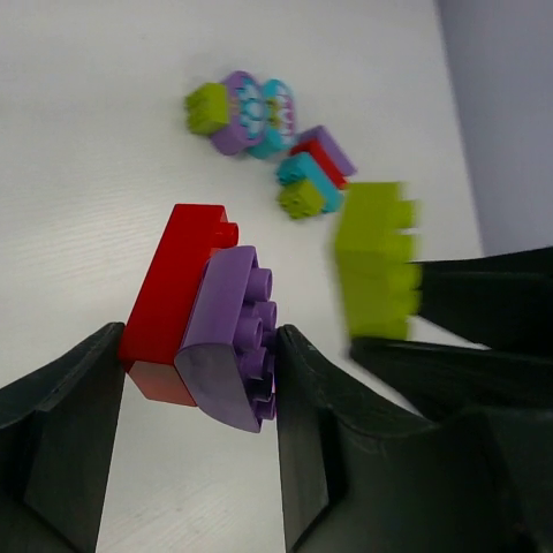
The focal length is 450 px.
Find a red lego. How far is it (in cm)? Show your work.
Location: (198, 230)
Opposite edges: (151, 399), (201, 205)
Apparent size = sqrt((201 - 151)**2 + (399 - 205)**2) = 200 px
Actual size ~ 6.8 cm
Distance = focal length * actual size / apparent size = 450 * 6.8 / 200 = 15.3 cm
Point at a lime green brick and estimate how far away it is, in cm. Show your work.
Location: (206, 106)
Opposite edges: (205, 83), (209, 134)
Apparent size = sqrt((209 - 205)**2 + (134 - 83)**2) = 51 px
Actual size ~ 3.9 cm
Distance = focal length * actual size / apparent size = 450 * 3.9 / 51 = 34.4 cm
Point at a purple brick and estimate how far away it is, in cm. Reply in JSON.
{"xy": [224, 360], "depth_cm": 11.7}
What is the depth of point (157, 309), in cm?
13.6
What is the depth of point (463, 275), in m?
0.174
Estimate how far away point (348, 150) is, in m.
0.495
